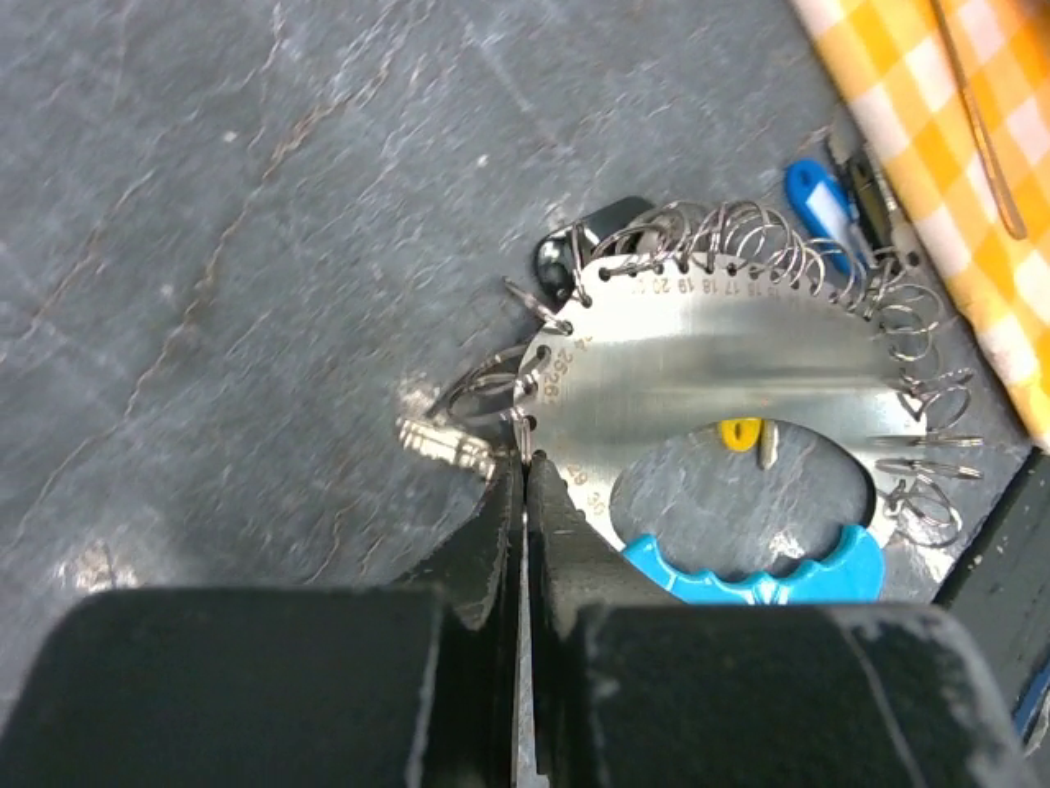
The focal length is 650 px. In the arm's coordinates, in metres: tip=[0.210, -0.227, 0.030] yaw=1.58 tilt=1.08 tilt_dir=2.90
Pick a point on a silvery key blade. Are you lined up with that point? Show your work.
Silvery key blade: pixel (443, 444)
Where the gripper would land if lowered straight down: (494, 478)
Offset right in the image ≈ -0.014 m
Offset up in the image ≈ 0.008 m
Image right, in the arm's axes = (cos(yaw), sin(yaw)) = (cos(1.58), sin(1.58)) = (-0.009, 1.000)
Image up, in the arm's axes = (-sin(yaw), cos(yaw)) = (-1.000, -0.009)
Move = offset right · image right + offset up · image up = -0.014 · (-0.009, 1.000) + 0.008 · (-1.000, -0.009) = (-0.008, -0.014) m
Target = tip + move = (0.210, -0.227) + (-0.008, -0.014) = (0.202, -0.241) m
Distance to move = √((-0.008)² + (-0.014)²) = 0.016 m
Lined up (within 0.02 m)? 0.016 < 0.02, so yes
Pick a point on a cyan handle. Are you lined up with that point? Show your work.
Cyan handle: pixel (840, 577)
Where the gripper would land if lowered straight down: (494, 478)
Offset right in the image ≈ 0.119 m
Offset up in the image ≈ -0.033 m
Image right, in the arm's axes = (cos(yaw), sin(yaw)) = (cos(1.58), sin(1.58)) = (-0.009, 1.000)
Image up, in the arm's axes = (-sin(yaw), cos(yaw)) = (-1.000, -0.009)
Move = offset right · image right + offset up · image up = 0.119 · (-0.009, 1.000) + (-0.033) · (-1.000, -0.009) = (0.032, 0.119) m
Target = tip + move = (0.210, -0.227) + (0.032, 0.119) = (0.242, -0.108) m
Distance to move = √(0.032² + 0.119²) = 0.123 m
Lined up (within 0.02 m)? 0.123 ≥ 0.02, so no
